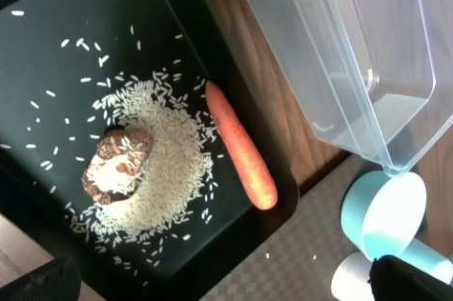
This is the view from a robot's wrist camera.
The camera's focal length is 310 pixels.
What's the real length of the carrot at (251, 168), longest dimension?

13.2 centimetres

